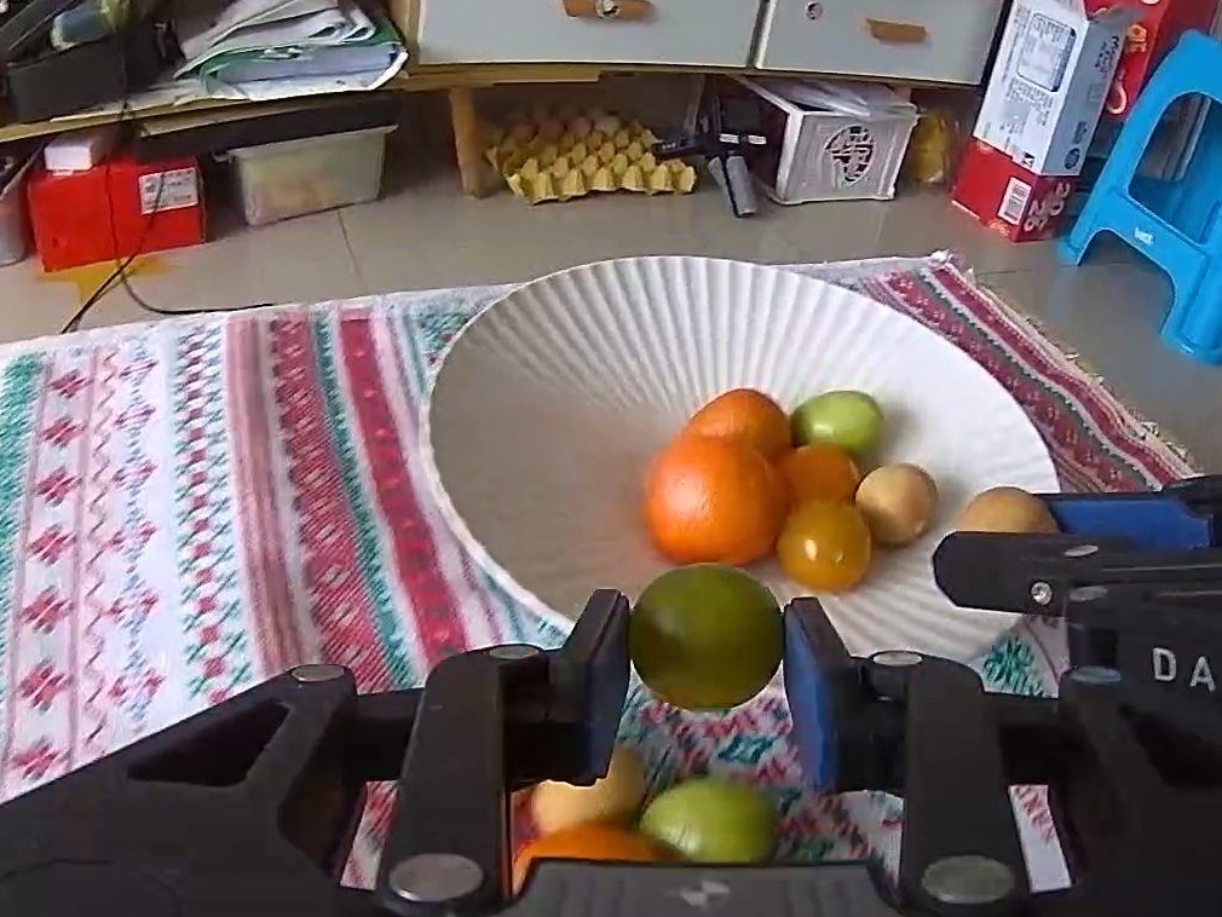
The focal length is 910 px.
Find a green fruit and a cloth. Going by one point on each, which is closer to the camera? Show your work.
Green fruit: pixel (705, 636), depth ≈ 14.5 cm
Cloth: pixel (64, 525), depth ≈ 24.4 cm
Comparison: 14.5 < 24.4
Closer to the camera: green fruit
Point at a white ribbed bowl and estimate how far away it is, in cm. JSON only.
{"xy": [536, 404], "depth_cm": 30.7}
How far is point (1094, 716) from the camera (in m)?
0.086
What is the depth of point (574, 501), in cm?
28.3
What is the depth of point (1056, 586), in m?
0.165
